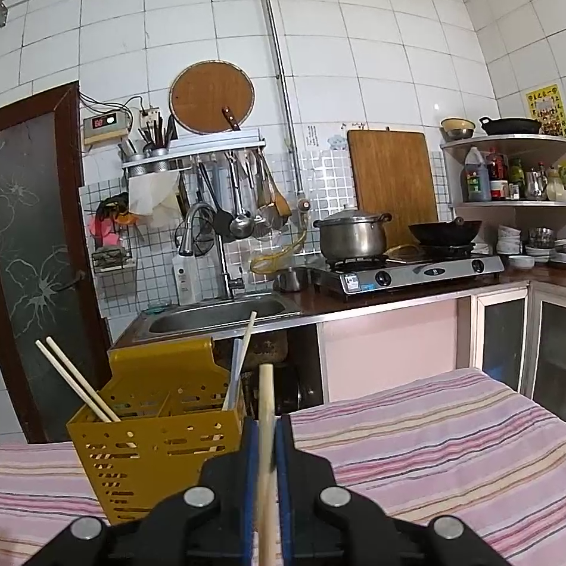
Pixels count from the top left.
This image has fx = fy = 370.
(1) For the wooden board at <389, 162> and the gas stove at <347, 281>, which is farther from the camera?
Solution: the wooden board
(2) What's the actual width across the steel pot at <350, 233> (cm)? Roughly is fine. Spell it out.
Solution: twenty-three centimetres
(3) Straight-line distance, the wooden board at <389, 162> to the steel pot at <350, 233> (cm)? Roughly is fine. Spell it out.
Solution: sixty-four centimetres
